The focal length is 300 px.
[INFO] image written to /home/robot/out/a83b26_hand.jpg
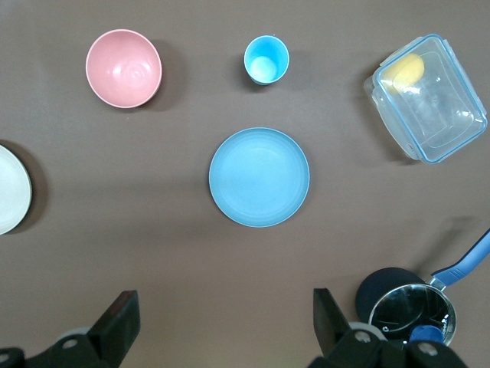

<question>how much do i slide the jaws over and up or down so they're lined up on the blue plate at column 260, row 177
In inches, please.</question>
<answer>1.7 inches right, 1.0 inches up</answer>
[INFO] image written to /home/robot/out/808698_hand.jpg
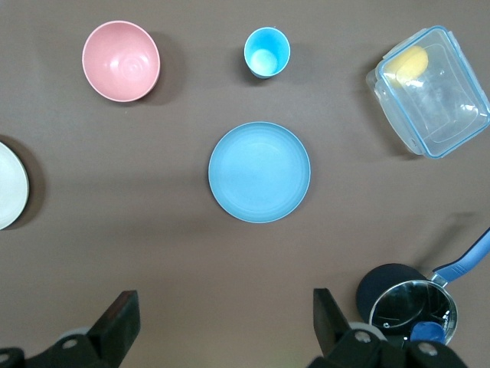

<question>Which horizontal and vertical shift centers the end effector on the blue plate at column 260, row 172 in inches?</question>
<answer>1.6 inches right, 1.4 inches up</answer>
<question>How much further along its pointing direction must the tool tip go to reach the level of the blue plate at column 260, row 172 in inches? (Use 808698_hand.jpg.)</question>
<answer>17.1 inches</answer>
